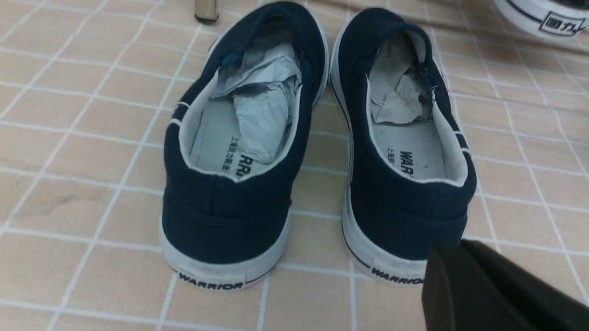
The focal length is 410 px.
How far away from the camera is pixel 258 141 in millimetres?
257

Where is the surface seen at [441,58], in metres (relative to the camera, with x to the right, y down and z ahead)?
(0.146, -0.114, 0.422)

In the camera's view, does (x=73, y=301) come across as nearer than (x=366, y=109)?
Yes

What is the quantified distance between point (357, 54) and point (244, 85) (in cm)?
8.3

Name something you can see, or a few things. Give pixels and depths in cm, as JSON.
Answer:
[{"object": "blue shoes", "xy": [299, 144], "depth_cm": 21.0}]

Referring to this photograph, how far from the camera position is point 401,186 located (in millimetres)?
192

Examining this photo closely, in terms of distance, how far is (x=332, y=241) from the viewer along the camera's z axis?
25.0 cm

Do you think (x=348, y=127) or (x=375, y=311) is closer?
(x=375, y=311)

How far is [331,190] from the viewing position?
0.911 ft

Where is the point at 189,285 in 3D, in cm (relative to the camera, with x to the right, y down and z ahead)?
(-5.6, 6.0, 21.8)

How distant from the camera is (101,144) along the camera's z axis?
27.6cm

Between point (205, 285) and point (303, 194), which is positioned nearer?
point (205, 285)

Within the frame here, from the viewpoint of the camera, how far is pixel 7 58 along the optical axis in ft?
1.061

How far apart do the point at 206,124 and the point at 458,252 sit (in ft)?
0.642

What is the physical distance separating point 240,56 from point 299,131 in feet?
0.233

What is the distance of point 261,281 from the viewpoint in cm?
22.5

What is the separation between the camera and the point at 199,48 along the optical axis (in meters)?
0.370

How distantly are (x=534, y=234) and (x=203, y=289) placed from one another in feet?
0.709
